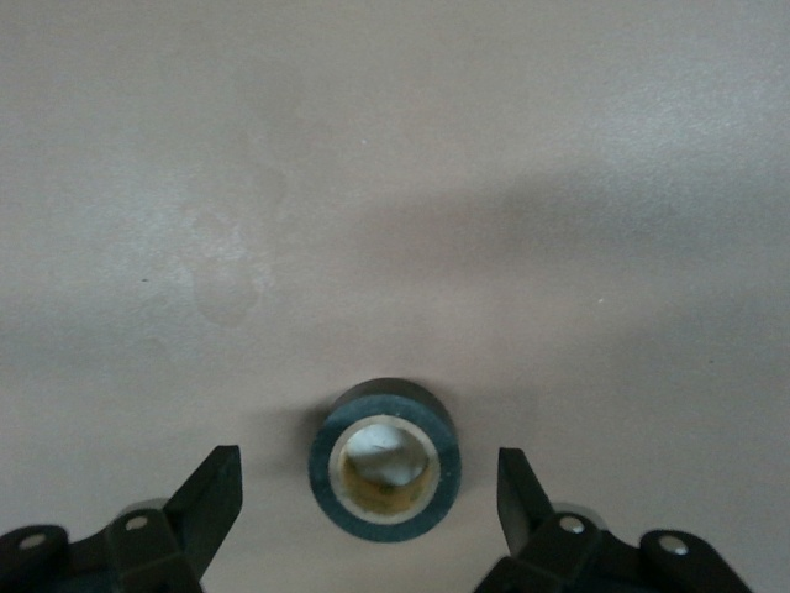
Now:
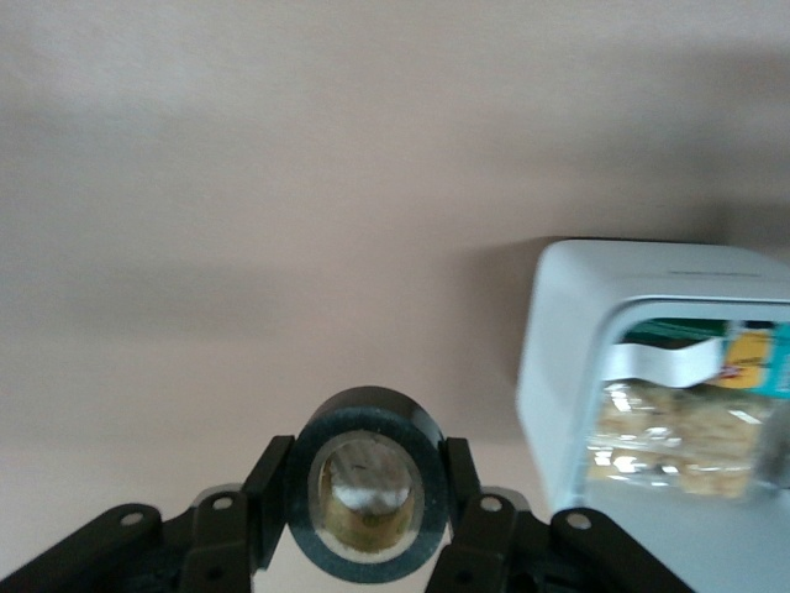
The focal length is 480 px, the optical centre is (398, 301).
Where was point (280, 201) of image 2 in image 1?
[745, 280]
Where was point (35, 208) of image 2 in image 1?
[300, 386]
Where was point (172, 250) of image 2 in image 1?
[544, 412]
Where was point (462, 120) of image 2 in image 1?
out of view
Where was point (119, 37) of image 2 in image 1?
[452, 59]
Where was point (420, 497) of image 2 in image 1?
moved
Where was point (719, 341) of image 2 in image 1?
out of view
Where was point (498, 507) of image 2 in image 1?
on the gripper
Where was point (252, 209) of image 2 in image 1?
[692, 305]
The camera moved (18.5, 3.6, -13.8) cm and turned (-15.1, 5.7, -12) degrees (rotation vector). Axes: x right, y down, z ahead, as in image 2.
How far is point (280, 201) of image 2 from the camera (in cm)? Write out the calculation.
In image 1: (745, 280)
Lens distortion: small
Corrected for the turn = (745, 280) rotated by (15.1, -5.7, 12) degrees = (695, 222)
Shift in x = 695 - 280 = 415 px
Pixels from centre = 695 - 398 = 297 px
Depth = (focal length × move right - pixels from centre × move ahead) / shift = (480 × 18.5 - 297 × (-13.8)) / 415 = (8880 - (-4098.6)) / 415 = 12978.6 / 415 = 31.3 cm
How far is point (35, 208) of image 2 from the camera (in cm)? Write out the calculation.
In image 1: (300, 386)
Lens distortion: small
Corrected for the turn = (300, 386) rotated by (15.1, -5.7, 12) degrees = (247, 232)
Shift in x = 247 - 35 = 212 px
Pixels from centre = 247 - 398 = -151 px
Depth = (focal length × move right - pixels from centre × move ahead) / shift = (480 × 18.5 - (-151) × (-13.8)) / 212 = (8880 - 2083.8) / 212 = 6796.2 / 212 = 32.1 cm
